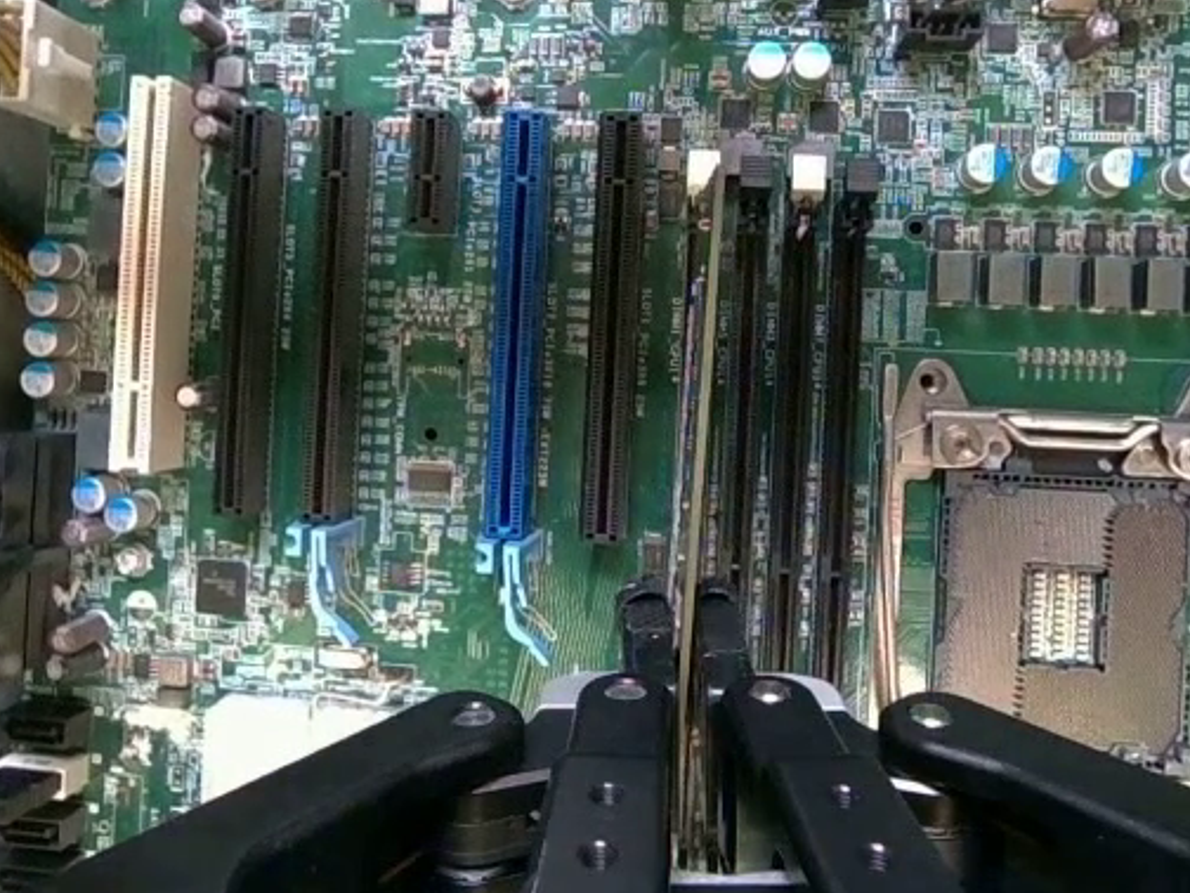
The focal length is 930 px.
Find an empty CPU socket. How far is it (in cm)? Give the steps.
Pixel: (1068, 584)
Edges: (941, 600), (1185, 618)
Apparent size = sqrt((1185 - 941)^2 + (618 - 600)^2) = 245 px
Actual size: about 4.8 cm
Distance = focal length * actual size / apparent size = 930 * 4.8 / 245 = 18.2 cm
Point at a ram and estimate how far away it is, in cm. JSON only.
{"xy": [700, 372], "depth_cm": 19.0}
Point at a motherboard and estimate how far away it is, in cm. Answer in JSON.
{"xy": [430, 428], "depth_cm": 20.6}
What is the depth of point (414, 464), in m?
0.206
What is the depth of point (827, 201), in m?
0.195
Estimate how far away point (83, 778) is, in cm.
21.2
